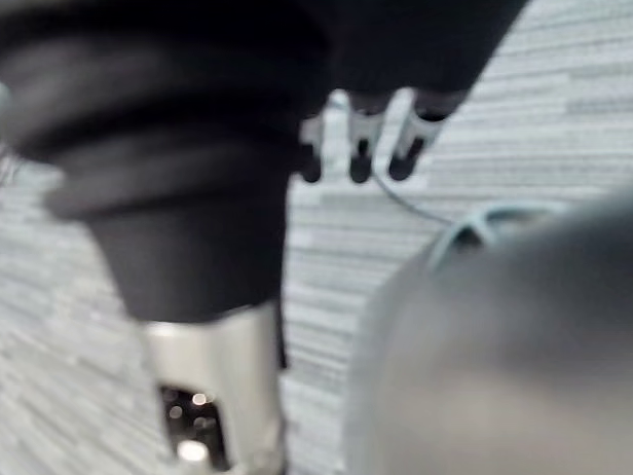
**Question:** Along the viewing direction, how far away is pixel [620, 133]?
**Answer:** The depth is 0.428 m.

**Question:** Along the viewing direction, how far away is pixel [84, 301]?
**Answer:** The depth is 1.159 m.

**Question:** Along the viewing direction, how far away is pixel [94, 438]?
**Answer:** The depth is 0.923 m.

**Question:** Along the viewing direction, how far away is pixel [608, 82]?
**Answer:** The depth is 0.446 m.

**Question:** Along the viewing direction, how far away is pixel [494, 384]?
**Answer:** The depth is 0.099 m.

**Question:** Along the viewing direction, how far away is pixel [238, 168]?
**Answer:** The depth is 0.062 m.

